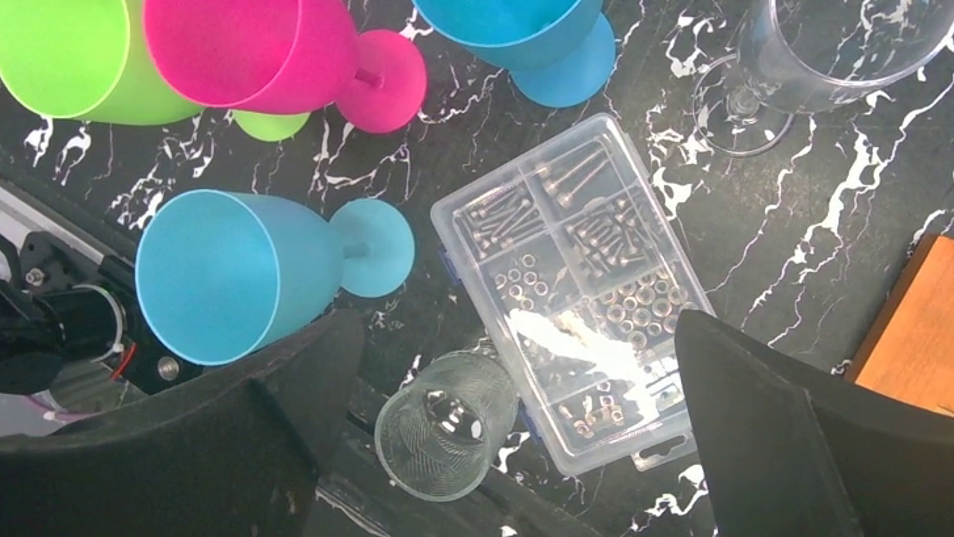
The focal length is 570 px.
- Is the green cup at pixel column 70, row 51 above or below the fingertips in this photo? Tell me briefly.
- In the photo, the green cup at pixel column 70, row 51 is above the fingertips.
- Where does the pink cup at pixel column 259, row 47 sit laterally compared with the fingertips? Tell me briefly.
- Looks like 14.8 centimeters to the left.
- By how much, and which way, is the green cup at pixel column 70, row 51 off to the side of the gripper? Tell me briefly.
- 24.2 centimeters to the left, more or less.
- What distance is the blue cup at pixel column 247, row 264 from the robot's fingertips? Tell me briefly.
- Roughly 24.2 centimeters.
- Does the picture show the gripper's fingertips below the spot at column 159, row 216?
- Yes.
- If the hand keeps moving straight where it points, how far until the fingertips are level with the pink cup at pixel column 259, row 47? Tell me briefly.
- Roughly 21.8 centimeters ahead of the tips.
